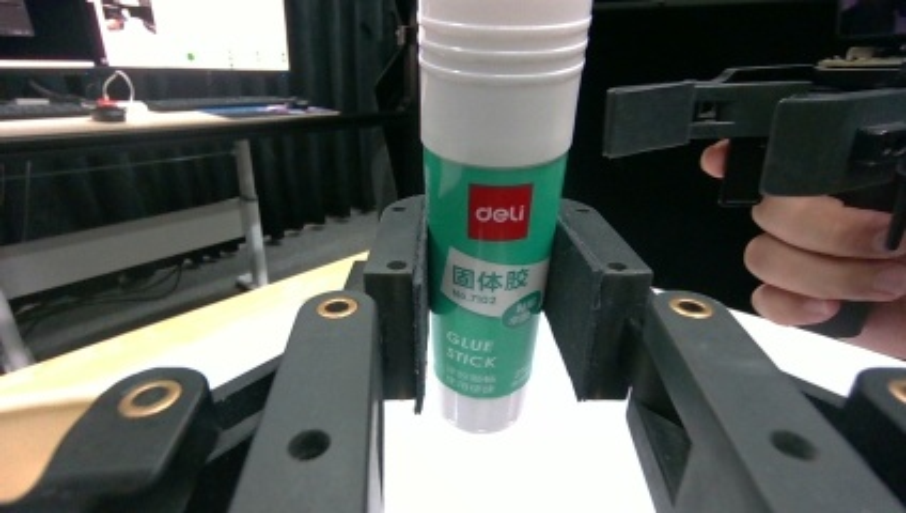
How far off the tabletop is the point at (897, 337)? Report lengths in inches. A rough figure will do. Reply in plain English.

It's 4 in up.

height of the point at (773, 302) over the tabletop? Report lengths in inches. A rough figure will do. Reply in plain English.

Its height is 5 in.

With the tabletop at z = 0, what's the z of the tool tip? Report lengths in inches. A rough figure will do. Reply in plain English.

The tips are 7 in up.

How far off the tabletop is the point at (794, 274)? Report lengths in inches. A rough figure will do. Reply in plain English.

Its height is 5 in.

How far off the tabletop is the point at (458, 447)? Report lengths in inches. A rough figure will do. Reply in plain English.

Its height is 0 in.

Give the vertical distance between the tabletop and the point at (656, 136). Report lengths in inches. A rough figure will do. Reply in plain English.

It's 8 in up.

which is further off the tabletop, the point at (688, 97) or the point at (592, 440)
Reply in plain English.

It's the point at (688, 97).

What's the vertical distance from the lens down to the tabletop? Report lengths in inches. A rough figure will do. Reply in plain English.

The camera is at 8 in.

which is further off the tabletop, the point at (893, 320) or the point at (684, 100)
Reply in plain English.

The point at (684, 100) is higher.

